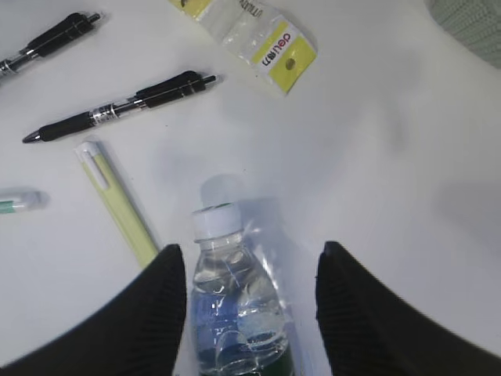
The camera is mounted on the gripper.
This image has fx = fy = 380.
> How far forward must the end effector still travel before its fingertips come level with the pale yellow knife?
141 millimetres.
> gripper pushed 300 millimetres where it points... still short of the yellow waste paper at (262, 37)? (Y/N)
N.
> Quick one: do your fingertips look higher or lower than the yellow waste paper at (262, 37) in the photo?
Lower.
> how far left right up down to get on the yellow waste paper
Right: 13 millimetres / up: 49 millimetres.
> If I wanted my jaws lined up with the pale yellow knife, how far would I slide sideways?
Left: 90 millimetres.
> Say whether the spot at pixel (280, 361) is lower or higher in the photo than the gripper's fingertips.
Lower.
